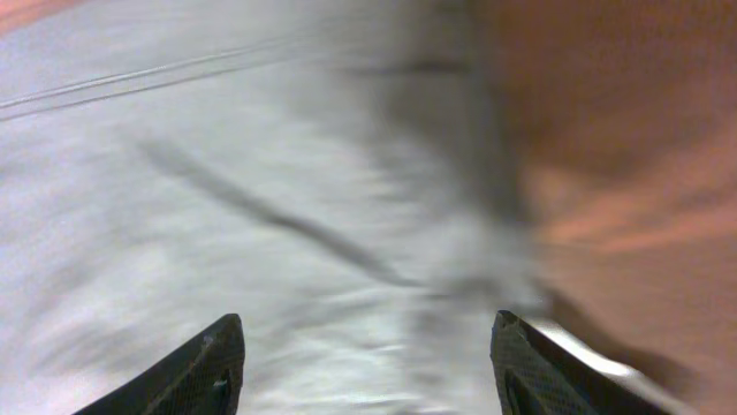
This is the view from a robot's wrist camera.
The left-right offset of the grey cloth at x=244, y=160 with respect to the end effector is 6.5 cm to the left.
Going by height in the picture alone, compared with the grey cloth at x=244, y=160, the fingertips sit lower.
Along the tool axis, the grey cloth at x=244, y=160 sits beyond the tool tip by 11.8 cm.
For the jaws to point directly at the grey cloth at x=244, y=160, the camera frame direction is up.
